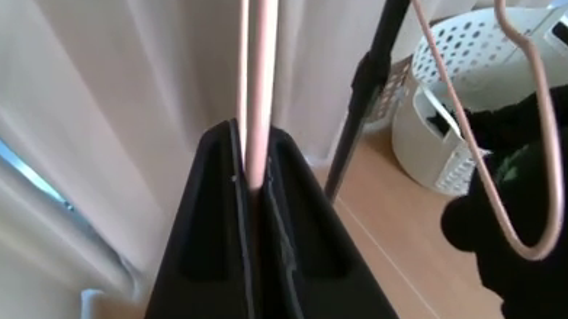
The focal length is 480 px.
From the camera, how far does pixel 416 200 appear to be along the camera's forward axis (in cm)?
131.7

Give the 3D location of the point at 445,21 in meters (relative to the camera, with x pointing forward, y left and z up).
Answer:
(1.173, -0.369, 0.324)

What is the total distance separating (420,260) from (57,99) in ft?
3.243

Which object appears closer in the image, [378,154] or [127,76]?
[127,76]

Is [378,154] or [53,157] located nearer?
[53,157]

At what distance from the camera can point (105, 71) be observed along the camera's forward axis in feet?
1.821

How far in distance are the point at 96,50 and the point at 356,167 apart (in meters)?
0.946

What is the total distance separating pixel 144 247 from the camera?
101.1 centimetres

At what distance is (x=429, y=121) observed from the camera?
4.061ft

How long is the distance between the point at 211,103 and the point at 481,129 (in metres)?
0.778

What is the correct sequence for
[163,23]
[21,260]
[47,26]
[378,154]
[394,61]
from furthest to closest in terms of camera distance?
[378,154] > [394,61] > [21,260] > [163,23] > [47,26]

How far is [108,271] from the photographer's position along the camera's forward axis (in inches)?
37.95

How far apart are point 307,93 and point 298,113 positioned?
0.089 meters

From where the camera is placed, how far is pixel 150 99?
63.8 cm

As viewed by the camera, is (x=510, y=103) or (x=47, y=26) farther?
(x=510, y=103)

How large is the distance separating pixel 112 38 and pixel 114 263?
60.0 centimetres

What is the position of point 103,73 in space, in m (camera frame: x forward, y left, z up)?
(0.557, 0.221, 0.107)

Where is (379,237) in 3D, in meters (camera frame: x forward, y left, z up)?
(1.265, -0.239, -0.199)

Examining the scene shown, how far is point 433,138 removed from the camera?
1.117m

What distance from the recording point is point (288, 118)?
113.6cm

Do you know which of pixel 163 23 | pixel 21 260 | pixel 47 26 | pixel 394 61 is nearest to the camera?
pixel 47 26

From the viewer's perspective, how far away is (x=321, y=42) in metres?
0.885

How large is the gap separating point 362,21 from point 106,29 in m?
0.474
